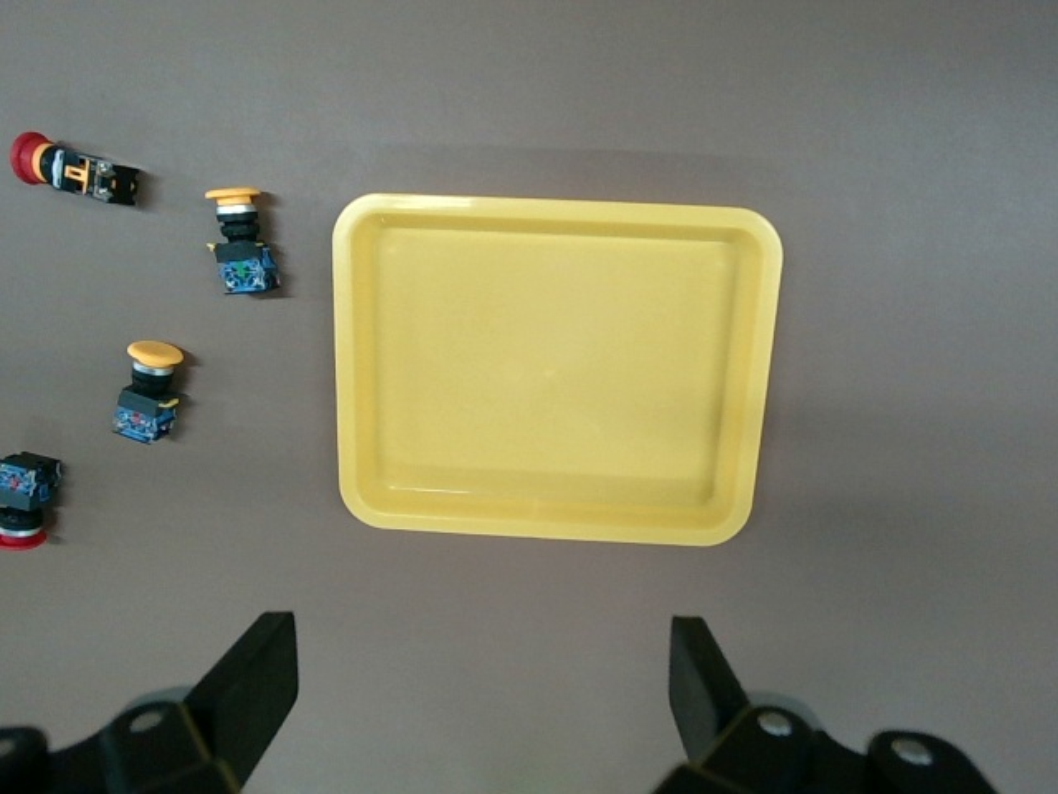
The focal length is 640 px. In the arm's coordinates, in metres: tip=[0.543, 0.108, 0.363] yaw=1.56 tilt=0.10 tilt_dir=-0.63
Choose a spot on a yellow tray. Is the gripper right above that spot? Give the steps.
Yellow tray: at (552, 363)
Spot straight below the gripper: (540, 385)
Gap right in the picture ≈ 0.010 m
Gap up in the picture ≈ 0.018 m
Picture right, in the arm's axes = (cos(yaw), sin(yaw)) = (cos(1.56), sin(1.56)) = (0.011, 1.000)
Picture up, in the arm's axes = (-sin(yaw), cos(yaw)) = (-1.000, 0.011)
Move = gap right * picture right + gap up * picture up = 0.010 * (0.011, 1.000) + 0.018 * (-1.000, 0.011) = (-0.018, 0.010) m
New position = tip + move = (0.543, 0.108) + (-0.018, 0.010) = (0.525, 0.118) m
Distance to move = sqrt((-0.018)^2 + 0.010^2) = 0.021 m
Lined up (within 0.02 m)? 0.021 >= 0.02, so no
